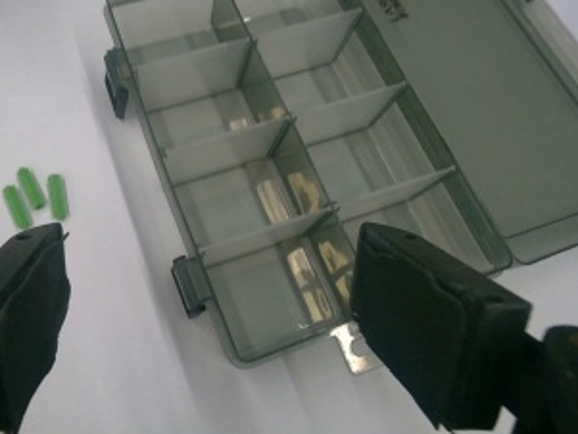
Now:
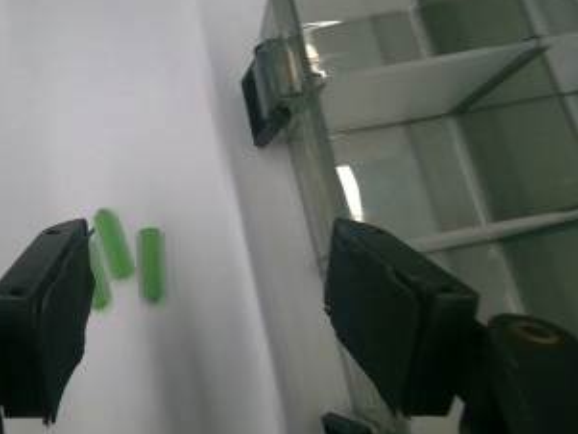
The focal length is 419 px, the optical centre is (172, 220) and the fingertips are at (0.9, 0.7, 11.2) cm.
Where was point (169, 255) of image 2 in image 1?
[69, 189]
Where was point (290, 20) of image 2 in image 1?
[118, 38]
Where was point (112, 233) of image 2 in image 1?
[30, 181]
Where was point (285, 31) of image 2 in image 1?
[116, 43]
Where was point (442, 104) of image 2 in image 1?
[227, 82]
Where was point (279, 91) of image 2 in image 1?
[118, 77]
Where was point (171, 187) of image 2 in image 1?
[66, 148]
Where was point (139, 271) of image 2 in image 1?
[50, 202]
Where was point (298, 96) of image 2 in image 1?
[129, 79]
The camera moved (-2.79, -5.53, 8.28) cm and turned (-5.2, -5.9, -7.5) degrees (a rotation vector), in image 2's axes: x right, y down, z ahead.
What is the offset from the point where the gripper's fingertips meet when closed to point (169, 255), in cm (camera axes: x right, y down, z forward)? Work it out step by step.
In image 1: (69, 189)
Lens distortion: small
With the camera's turn undone = (69, 189) rotated by (5.2, 5.9, 7.5) degrees = (120, 141)
Disparity in y = 141 - 255 = -114 px
Pixels from centre = 141 - 220 = -79 px
Depth = (focal length × move down - pixels from centre × move ahead) / disparity = (419 × (-5.53) - (-79) × 8.28) / (-114) = (-2317.07 - (-654.12)) / (-114) = -1662.95 / (-114) = 14.6 cm
Right of the camera = (x - centre x) × depth / focal length = (169 - 172) × 14.6 / 419 = -0.1 cm
Down from the camera = (y - centre y) × depth / focal length = (255 - 220) × 14.6 / 419 = 1.2 cm
Offset = (right, down, depth) - fingertips = (-0.1, 1.2, 14.6) - (0.9, 0.7, 11.2) = (-1.0, 0.5, 3.4) cm
Between the fingers? no
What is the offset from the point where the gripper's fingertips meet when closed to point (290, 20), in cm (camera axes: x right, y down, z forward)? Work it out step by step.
In image 1: (118, 38)
Lens distortion: small
With the camera's turn undone = (118, 38) rotated by (5.2, 5.9, 7.5) degrees = (188, -11)
Disparity in x = 188 - 290 = -102 px
Pixels from centre = 188 - 172 = 16 px
Depth = (focal length × move right - pixels from centre × move ahead) / disparity = (419 × (-2.79) - 16 × 8.28) / (-102) = (-1169.01 - 132.48) / (-102) = -1301.49 / (-102) = 12.8 cm
Right of the camera = (x - centre x) × depth / focal length = (290 - 172) × 12.8 / 419 = 3.6 cm
Down from the camera = (y - centre y) × depth / focal length = (20 - 220) × 12.8 / 419 = -6.1 cm
Offset = (right, down, depth) - fingertips = (3.6, -6.1, 12.8) - (0.9, 0.7, 11.2) = (2.7, -6.8, 1.6) cm
Between the fingers? no
